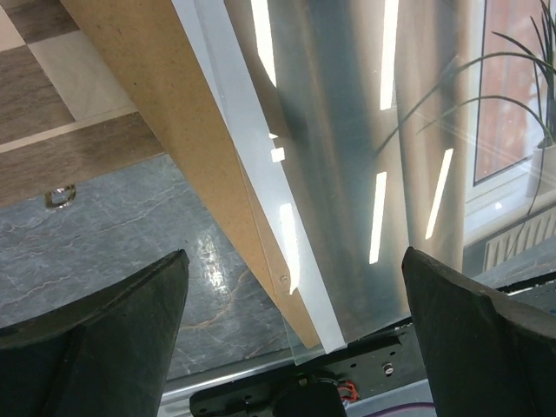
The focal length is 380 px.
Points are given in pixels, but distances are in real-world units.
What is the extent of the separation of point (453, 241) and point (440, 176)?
6.7 centimetres

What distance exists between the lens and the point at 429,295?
116 mm

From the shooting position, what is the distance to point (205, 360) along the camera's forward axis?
307 mm

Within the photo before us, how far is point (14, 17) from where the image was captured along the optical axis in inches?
5.15

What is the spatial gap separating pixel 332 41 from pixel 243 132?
0.175 feet

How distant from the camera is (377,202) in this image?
0.217 metres

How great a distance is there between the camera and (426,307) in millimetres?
120

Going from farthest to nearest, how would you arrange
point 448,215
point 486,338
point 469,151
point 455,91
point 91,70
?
point 448,215
point 469,151
point 455,91
point 91,70
point 486,338

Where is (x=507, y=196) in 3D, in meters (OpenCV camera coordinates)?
(0.162, -0.008, 0.255)

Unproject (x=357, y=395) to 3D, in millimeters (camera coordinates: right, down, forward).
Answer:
(84, 197, 389)

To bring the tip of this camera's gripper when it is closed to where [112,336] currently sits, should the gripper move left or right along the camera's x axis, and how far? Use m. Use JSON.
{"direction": "left", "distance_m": 0.046}

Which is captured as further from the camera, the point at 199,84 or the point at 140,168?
the point at 140,168

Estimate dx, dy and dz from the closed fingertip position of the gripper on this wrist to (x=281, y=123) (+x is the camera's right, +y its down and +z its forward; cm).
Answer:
(-0.6, -5.7, 2.1)

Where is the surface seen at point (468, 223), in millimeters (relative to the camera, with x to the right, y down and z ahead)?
(136, 11, 259)

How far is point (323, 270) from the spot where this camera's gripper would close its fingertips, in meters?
0.086

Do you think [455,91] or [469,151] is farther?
[469,151]

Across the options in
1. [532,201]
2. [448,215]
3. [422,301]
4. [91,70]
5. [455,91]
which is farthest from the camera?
[532,201]

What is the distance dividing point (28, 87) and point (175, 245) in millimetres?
116

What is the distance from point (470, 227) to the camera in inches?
10.30

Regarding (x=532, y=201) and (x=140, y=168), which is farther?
(x=532, y=201)

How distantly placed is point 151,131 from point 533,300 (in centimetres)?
41.2

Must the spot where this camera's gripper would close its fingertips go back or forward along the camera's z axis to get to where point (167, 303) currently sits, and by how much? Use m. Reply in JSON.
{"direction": "back", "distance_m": 0.025}

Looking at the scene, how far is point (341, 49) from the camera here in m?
0.158

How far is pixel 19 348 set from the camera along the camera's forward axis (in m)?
0.061

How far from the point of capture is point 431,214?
23.9 centimetres

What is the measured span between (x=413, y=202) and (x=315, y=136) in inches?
3.41
